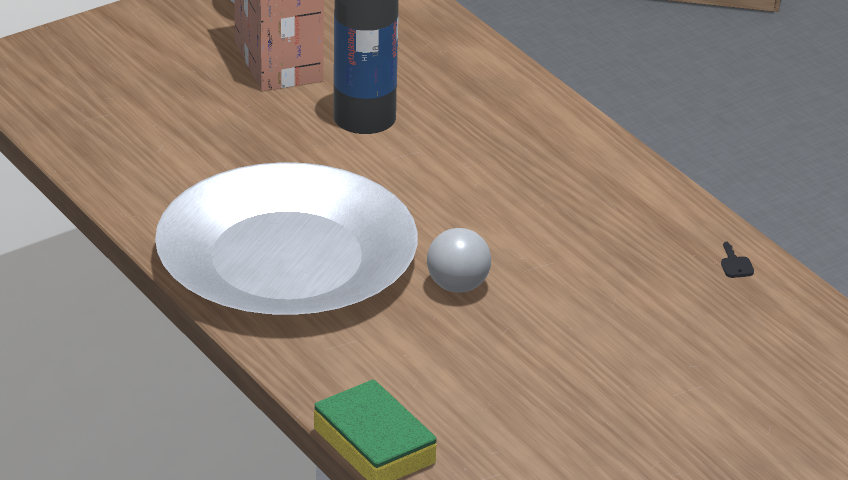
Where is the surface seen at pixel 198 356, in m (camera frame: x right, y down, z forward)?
(-0.263, 0.136, 3.462)

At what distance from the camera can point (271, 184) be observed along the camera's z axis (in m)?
2.71

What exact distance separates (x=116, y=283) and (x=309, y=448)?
0.91 meters

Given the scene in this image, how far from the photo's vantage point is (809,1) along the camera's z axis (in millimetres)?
4877

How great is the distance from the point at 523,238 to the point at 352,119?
231mm

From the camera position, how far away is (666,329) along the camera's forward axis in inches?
101.40

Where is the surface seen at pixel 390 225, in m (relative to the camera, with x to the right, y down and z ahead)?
(-0.030, -0.013, 2.665)

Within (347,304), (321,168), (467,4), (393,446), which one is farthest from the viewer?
(467,4)

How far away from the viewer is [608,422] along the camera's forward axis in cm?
246.9

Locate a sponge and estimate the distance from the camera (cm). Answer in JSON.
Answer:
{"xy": [375, 432], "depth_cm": 240.8}

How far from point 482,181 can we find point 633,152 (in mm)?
153

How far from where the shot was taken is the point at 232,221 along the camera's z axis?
2683 millimetres

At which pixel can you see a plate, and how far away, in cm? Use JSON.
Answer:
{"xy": [286, 238], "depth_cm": 266.6}

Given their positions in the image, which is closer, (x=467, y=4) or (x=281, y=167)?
(x=281, y=167)

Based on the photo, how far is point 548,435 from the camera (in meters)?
2.45

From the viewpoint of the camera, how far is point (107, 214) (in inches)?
106.16

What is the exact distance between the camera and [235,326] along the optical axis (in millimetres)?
2564

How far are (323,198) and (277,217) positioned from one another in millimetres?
47

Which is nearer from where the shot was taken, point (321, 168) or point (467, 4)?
point (321, 168)
